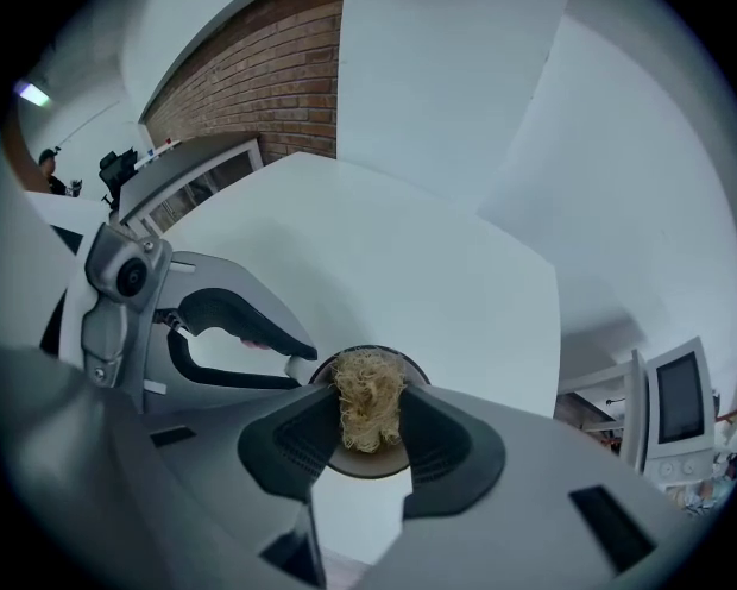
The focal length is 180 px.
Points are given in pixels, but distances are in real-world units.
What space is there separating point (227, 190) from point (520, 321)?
68.6cm

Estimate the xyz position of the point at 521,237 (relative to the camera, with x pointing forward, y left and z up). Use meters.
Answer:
(0.357, -0.384, 0.146)

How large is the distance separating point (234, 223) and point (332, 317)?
29.0 centimetres

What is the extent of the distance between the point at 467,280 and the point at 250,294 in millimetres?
281

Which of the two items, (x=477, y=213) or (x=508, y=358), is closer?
(x=508, y=358)

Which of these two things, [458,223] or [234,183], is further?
[234,183]

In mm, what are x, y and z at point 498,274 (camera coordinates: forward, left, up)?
(272, -228, 36)

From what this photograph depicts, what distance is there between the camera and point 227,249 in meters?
0.27

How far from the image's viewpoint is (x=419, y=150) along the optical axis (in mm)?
331

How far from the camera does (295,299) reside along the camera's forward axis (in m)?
0.23

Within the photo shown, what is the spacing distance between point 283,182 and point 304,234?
0.714 feet

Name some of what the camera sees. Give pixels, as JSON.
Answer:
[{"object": "brick wall", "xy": [253, 83]}]

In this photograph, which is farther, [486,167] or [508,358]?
[486,167]

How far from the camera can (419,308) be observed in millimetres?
232

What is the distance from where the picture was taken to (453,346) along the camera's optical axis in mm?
208

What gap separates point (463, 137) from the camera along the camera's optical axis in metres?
0.26

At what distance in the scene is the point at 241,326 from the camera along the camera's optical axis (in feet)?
0.37

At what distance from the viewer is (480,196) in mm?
335
